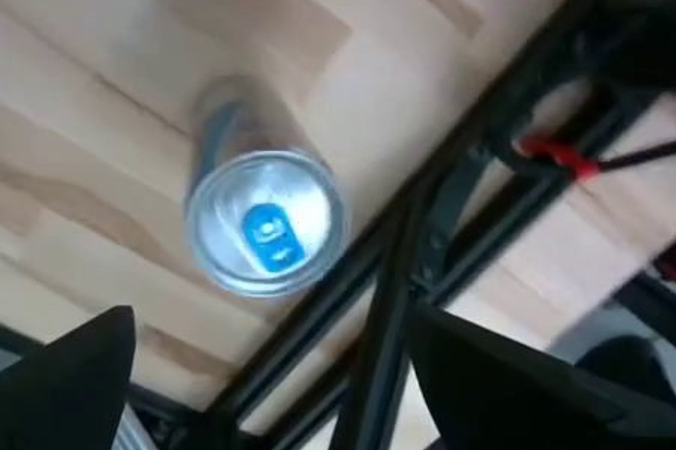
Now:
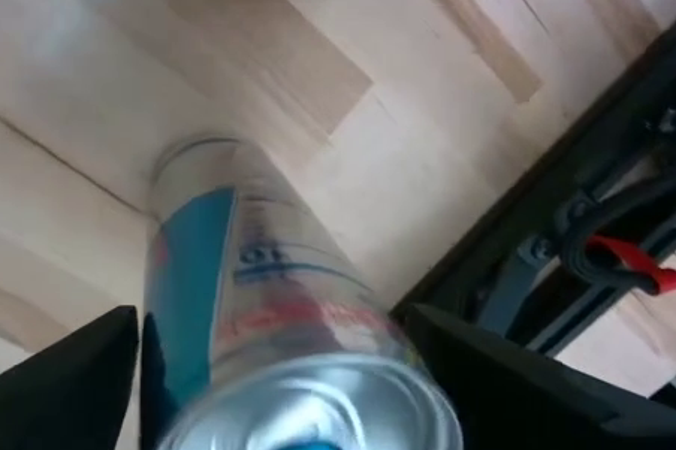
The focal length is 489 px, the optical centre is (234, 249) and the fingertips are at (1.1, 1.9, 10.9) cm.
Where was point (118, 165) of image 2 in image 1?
[175, 104]
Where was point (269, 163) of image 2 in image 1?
[276, 95]
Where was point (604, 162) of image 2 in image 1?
[534, 78]
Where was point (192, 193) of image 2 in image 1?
[213, 109]
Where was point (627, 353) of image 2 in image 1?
[593, 246]
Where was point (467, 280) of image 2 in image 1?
[429, 180]
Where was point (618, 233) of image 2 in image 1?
[555, 139]
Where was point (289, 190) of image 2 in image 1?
[283, 108]
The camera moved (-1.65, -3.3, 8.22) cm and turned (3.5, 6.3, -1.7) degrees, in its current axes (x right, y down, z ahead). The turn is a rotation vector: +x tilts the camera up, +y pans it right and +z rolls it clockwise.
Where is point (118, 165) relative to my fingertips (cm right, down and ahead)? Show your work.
In image 1: (175, 104)
Lens distortion: small
Corrected for the turn = (175, 104) rotated by (-3.5, -6.3, 1.7) degrees = (125, 131)
Parallax in y = 131 - 165 = -34 px
Pixels from centre = 131 - 249 = -118 px
Depth = (focal length * move down - pixels from centre * move ahead) / parallax = (489 * (-3.3) - (-118) * 8.22) / (-34) = (-1613.7 - (-969.96)) / (-34) = -643.74 / (-34) = 18.9 cm
Right of the camera = (x - centre x) * depth / focal length = (118 - 234) * 18.9 / 489 = -4.5 cm
Down from the camera = (y - centre y) * depth / focal length = (165 - 249) * 18.9 / 489 = -3.2 cm
Offset = (right, down, depth) - fingertips = (-4.5, -3.2, 18.9) - (1.1, 1.9, 10.9) = (-5.6, -5.1, 8.0) cm
Is that point where the fingertips would close? no
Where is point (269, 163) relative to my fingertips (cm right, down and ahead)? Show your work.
In image 1: (276, 95)
Lens distortion: small
Corrected for the turn = (276, 95) rotated by (-3.5, -6.3, 1.7) degrees = (226, 128)
Parallax in x = 226 - 269 = -43 px
Pixels from centre = 226 - 234 = -8 px
Depth = (focal length * move right - pixels from centre * move ahead) / parallax = (489 * (-1.65) - (-8) * 8.22) / (-43) = (-806.85 - (-65.76)) / (-43) = -741.09 / (-43) = 17.2 cm
Right of the camera = (x - centre x) * depth / focal length = (269 - 234) * 17.2 / 489 = 1.2 cm
Down from the camera = (y - centre y) * depth / focal length = (163 - 249) * 17.2 / 489 = -3.0 cm
Offset = (right, down, depth) - fingertips = (1.2, -3.0, 17.2) - (1.1, 1.9, 10.9) = (0.1, -4.9, 6.3) cm
Is that point where the fingertips would close? no
